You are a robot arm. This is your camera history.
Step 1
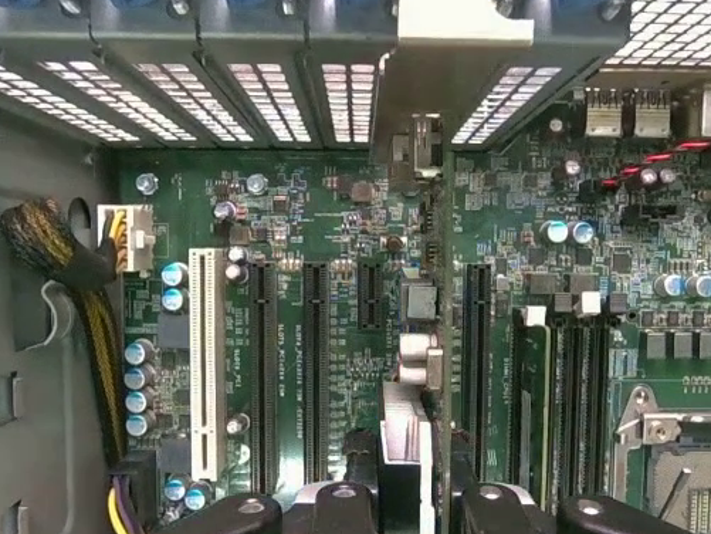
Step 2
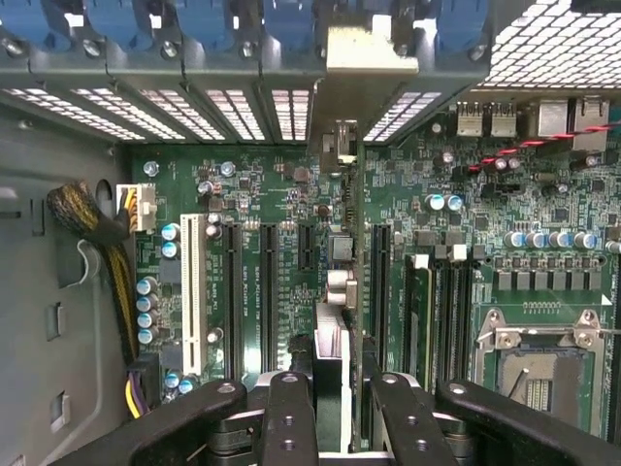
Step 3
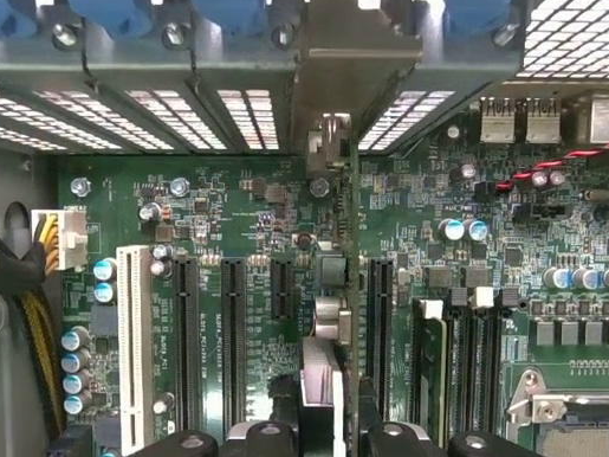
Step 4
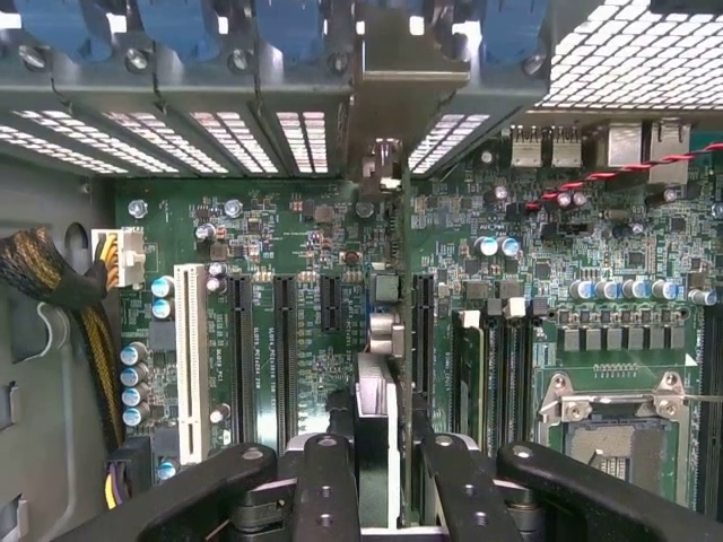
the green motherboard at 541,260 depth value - 20.8 centimeters.
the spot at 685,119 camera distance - 17.7 centimeters.
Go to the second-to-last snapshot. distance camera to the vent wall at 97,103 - 11.3 centimeters.
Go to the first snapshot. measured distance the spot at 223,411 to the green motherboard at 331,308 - 5.6 centimeters.
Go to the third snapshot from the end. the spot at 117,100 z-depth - 12.5 centimeters.
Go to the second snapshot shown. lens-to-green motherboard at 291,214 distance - 21.3 centimeters.
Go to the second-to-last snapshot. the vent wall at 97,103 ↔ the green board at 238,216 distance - 9.0 centimeters.
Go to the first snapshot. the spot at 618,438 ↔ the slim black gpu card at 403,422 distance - 12.9 centimeters.
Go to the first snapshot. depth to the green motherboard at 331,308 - 21.6 centimeters.
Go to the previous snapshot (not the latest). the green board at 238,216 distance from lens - 19.7 centimeters.
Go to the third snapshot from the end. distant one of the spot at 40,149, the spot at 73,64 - The spot at 40,149.
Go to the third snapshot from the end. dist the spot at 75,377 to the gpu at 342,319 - 12.5 centimeters.
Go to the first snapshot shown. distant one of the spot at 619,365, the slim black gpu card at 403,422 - The spot at 619,365.
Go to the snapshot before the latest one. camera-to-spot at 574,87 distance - 16.7 centimeters.
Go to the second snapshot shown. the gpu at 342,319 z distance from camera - 13.8 centimeters.
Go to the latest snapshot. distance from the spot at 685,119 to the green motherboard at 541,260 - 7.8 centimeters.
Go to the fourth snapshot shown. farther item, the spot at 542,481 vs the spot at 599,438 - The spot at 599,438.
